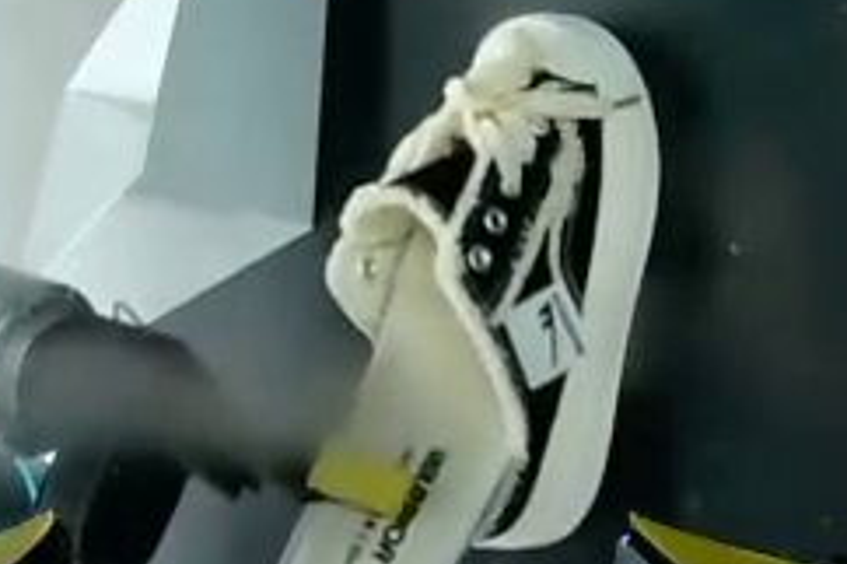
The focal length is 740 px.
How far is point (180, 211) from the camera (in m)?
0.532
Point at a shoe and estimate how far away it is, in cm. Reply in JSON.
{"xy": [488, 264], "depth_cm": 27.5}
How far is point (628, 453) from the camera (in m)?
0.296
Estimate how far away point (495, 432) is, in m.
0.285
